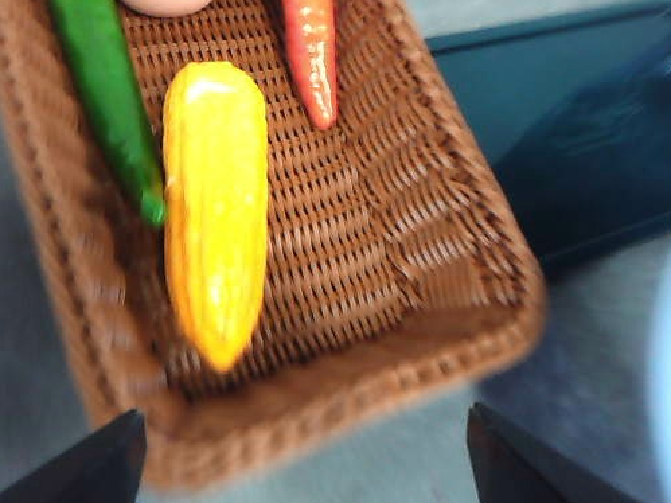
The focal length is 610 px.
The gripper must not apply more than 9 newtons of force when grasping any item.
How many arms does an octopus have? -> An octopus has eight arms.
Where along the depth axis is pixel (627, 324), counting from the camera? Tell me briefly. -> Maybe 0.360 m.
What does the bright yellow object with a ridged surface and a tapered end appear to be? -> It appears to be an ear of corn, possibly an imitation one.
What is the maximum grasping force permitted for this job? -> The maximum permitted grasping force is 9 newtons.
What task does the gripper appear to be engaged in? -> The gripper appears to be picking up or placing food items in a woven container.
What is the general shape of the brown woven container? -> Rectangular with rounded corners
